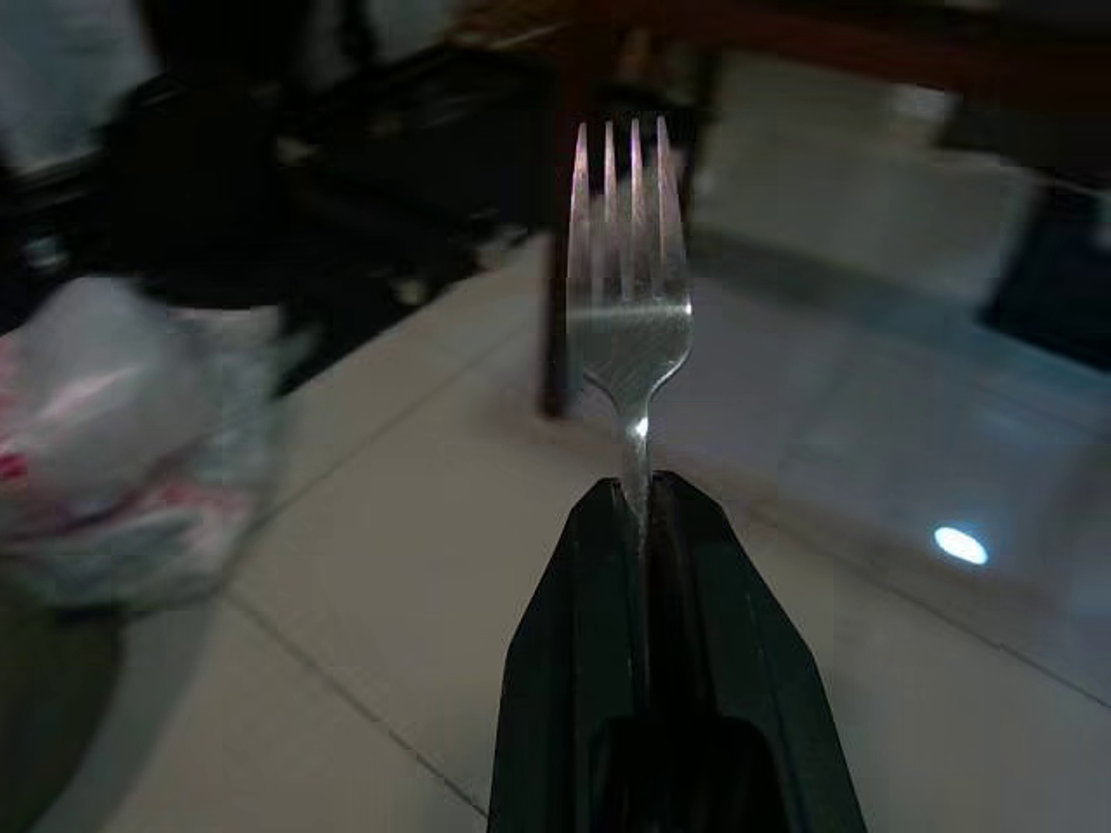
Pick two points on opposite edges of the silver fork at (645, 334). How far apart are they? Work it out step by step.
Physical size: about 2.0 cm
Endpoints: (568, 341), (689, 331)
Size in pixels = sqrt((689 - 568)^2 + (341 - 331)^2) = 121 px
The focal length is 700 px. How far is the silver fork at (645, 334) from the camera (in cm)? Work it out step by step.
Distance from the camera = focal length * physical size / size in pixels = 700 * 2.0 / 121 = 11.6 cm
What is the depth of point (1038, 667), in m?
0.87
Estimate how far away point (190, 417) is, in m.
0.91
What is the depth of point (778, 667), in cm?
7.0
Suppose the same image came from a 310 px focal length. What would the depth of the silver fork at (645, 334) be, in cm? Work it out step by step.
Distance from the camera = focal length * physical size / size in pixels = 310 * 2.0 / 121 = 5.1 cm
